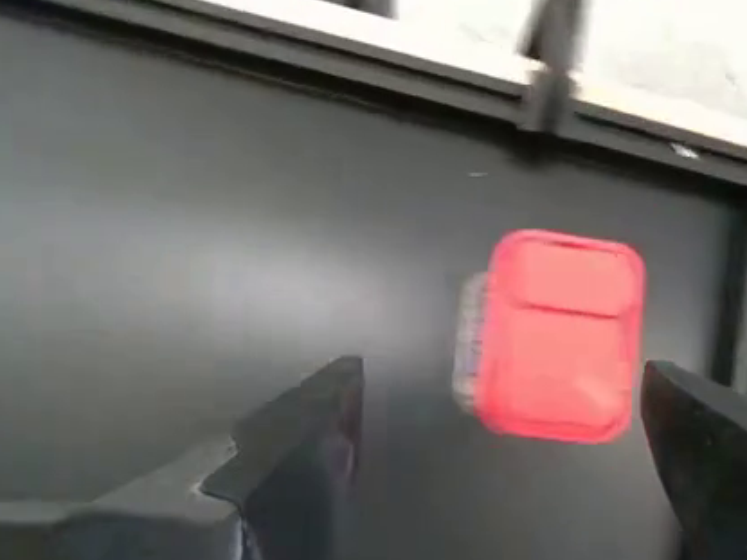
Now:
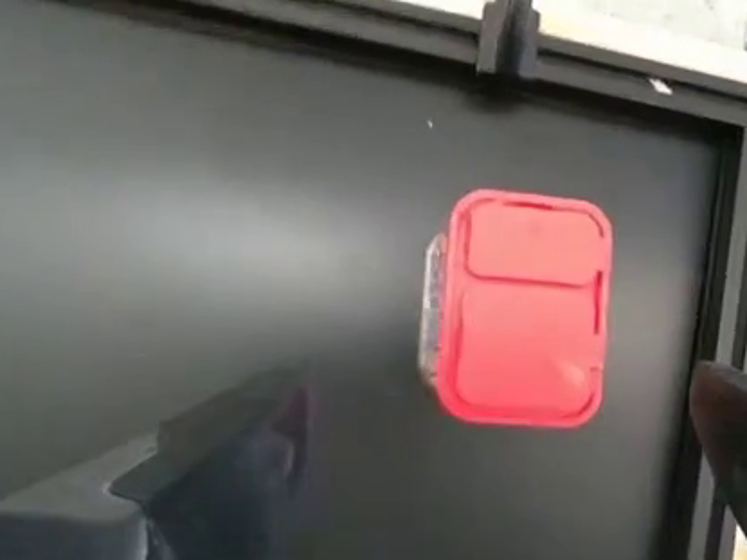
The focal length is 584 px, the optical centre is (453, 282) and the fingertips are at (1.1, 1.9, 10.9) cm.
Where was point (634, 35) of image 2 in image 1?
[662, 105]
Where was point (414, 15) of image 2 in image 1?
[464, 78]
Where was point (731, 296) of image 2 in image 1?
out of view
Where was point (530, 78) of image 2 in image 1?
[566, 138]
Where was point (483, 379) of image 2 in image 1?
[521, 395]
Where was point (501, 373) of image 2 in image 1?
[538, 391]
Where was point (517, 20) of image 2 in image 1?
[557, 88]
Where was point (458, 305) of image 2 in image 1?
[500, 329]
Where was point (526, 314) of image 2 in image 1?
[563, 340]
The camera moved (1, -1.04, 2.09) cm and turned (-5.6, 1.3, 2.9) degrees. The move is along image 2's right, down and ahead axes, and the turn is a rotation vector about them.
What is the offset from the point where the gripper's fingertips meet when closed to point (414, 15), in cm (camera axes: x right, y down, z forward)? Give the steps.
In image 1: (464, 78)
Lens distortion: small
Without the rotation = (464, 78) rotated by (5.6, -1.3, -2.9) degrees = (439, 12)
Parallax in x = 439 - 414 = 25 px
Pixels from centre = 439 - 453 = -14 px
Depth = (focal length * move right - pixels from centre * move ahead) / parallax = (584 * 1 - (-14) * 2.09) / 25 = (584 - (-29.26)) / 25 = 613.26 / 25 = 24.5 cm
Right of the camera = (x - centre x) * depth / focal length = (414 - 453) * 24.5 / 584 = -1.6 cm
Down from the camera = (y - centre y) * depth / focal length = (15 - 282) * 24.5 / 584 = -11.2 cm
From the fingertips = (right, down, depth) - fingertips = (-1.6, -11.2, 24.5) - (1.1, 1.9, 10.9) = (-2.7, -13.1, 13.6) cm
Between the fingers? no
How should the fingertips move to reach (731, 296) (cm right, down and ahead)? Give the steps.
In image 1: out of view, so can't triangulate
Depth ~ 24.3 cm
Right of the camera = (x - centre x) * depth / focal length = (731 - 453) * 24.3 / 584 = 11.6 cm
Down from the camera = (y - centre y) * depth / focal length = (296 - 282) * 24.3 / 584 = 0.6 cm
From the fingertips = (right, down, depth) - fingertips = (11.6, 0.6, 24.3) - (1.1, 1.9, 10.9) = (10.5, -1.3, 13.4) cm
Between the fingers? no
